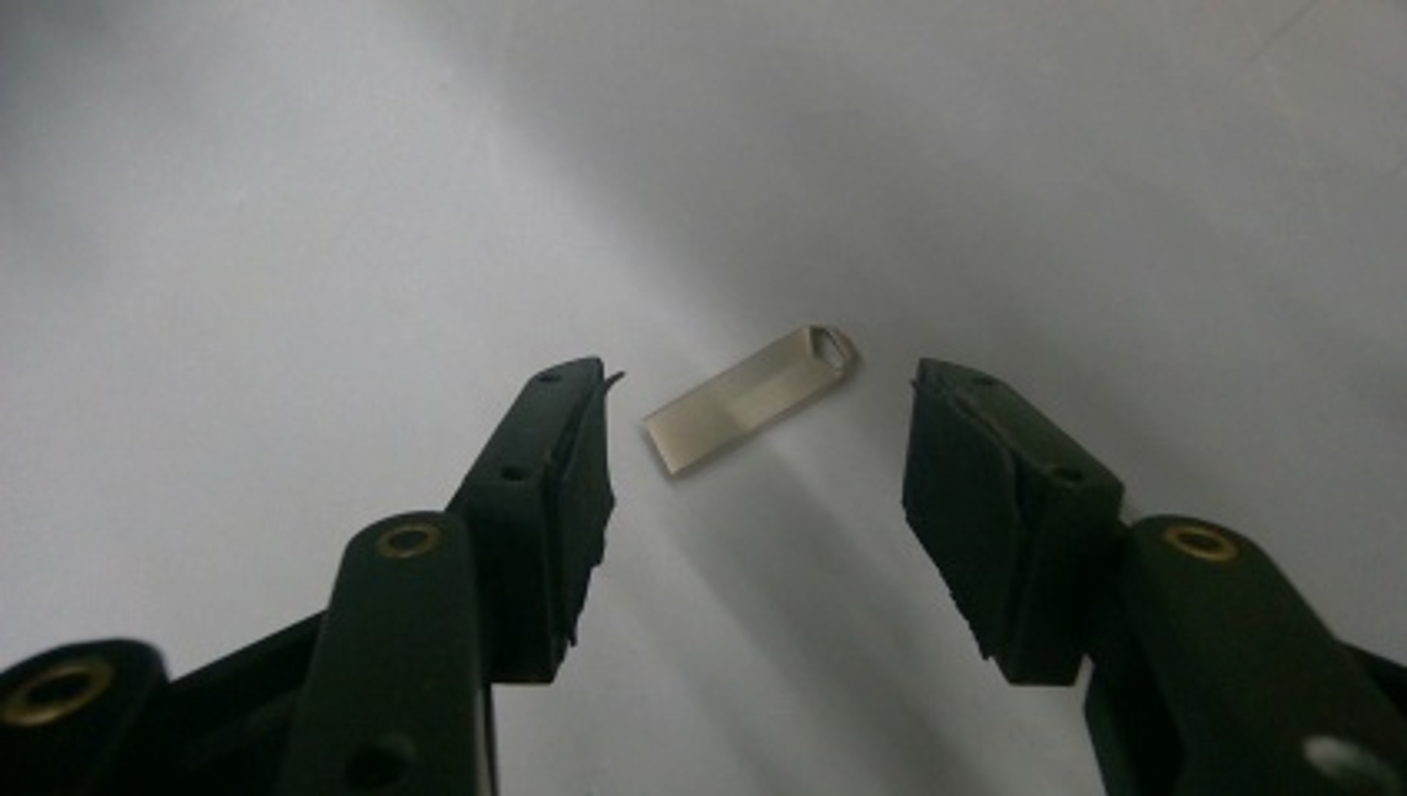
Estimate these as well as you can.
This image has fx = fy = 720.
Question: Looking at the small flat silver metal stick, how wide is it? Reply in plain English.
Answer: Something like 13 millimeters.

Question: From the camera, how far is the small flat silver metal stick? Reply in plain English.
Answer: I'd estimate 132 millimeters.

